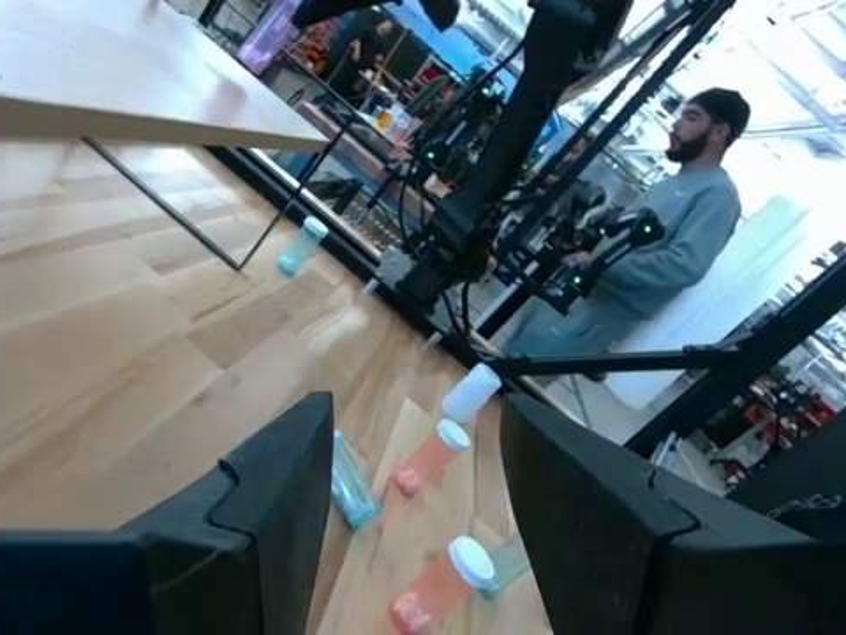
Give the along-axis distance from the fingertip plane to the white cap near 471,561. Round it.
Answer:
~15 centimeters
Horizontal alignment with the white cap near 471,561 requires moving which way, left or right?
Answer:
right
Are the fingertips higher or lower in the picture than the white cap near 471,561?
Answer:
higher
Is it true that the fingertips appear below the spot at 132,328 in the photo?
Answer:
yes
